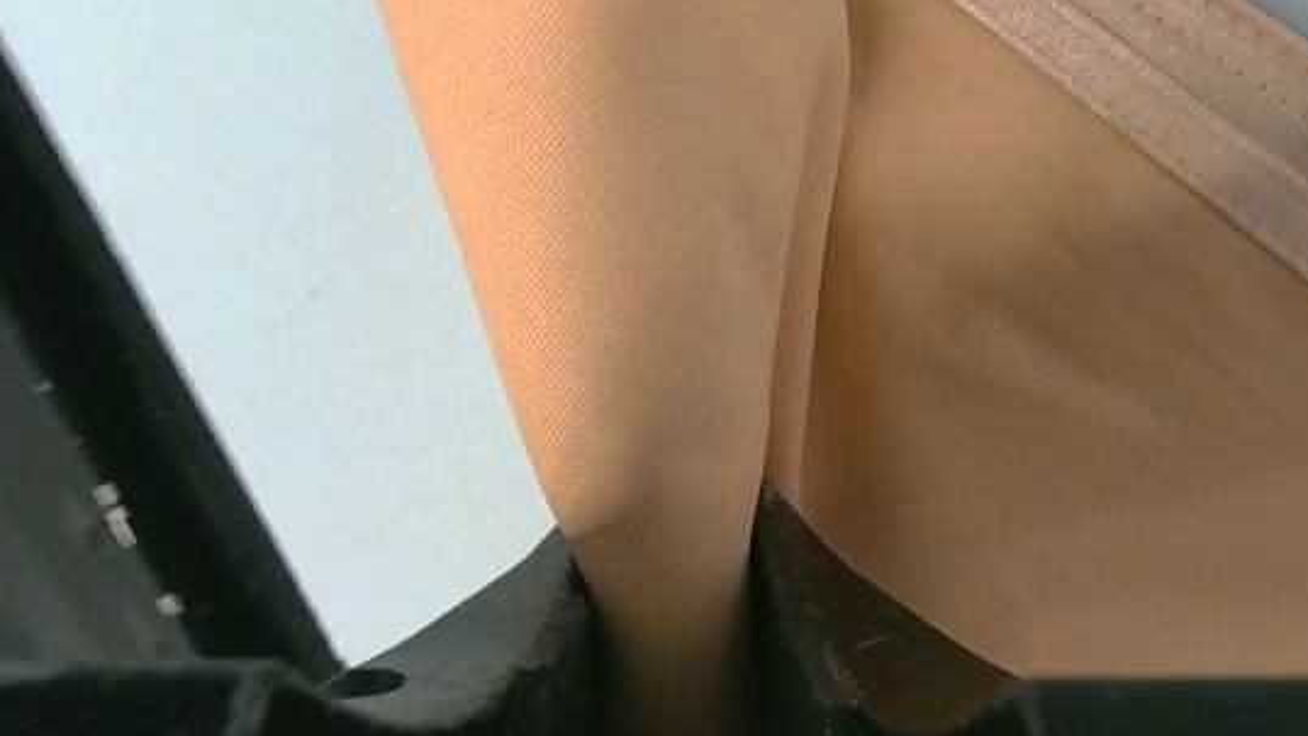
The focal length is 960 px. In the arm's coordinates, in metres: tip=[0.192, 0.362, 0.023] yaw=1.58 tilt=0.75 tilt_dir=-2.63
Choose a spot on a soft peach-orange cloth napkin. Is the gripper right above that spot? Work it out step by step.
Soft peach-orange cloth napkin: at (880, 191)
Where the gripper would land: (711, 468)
Offset right in the image ≈ 0.026 m
Offset up in the image ≈ 0.046 m
Image right, in the arm's axes = (cos(yaw), sin(yaw)) = (cos(1.58), sin(1.58)) = (-0.009, 1.000)
Image up, in the arm's axes = (-sin(yaw), cos(yaw)) = (-1.000, -0.009)
Move = offset right · image right + offset up · image up = 0.026 · (-0.009, 1.000) + 0.046 · (-1.000, -0.009) = (-0.046, 0.026) m
Goal = tip + move = (0.192, 0.362) + (-0.046, 0.026) = (0.146, 0.388) m
Length of the move = √((-0.046)² + 0.026²) = 0.053 m
Lined up (within 0.02 m)? 0.053 ≥ 0.02, so no
